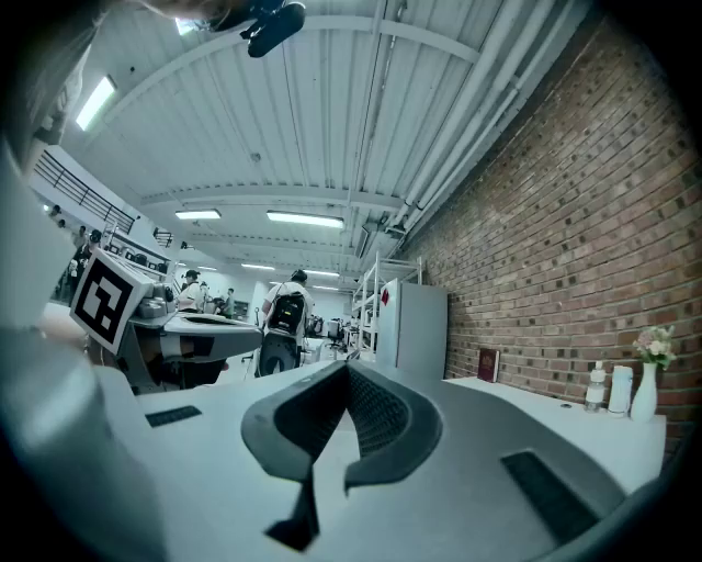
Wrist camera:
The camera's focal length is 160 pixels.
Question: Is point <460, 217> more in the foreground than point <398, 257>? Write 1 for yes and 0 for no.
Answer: 1

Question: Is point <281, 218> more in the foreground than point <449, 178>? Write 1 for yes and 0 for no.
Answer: 0

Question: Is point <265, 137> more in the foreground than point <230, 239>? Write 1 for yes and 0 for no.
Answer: 1

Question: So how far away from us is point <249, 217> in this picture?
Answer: 3.26 m.

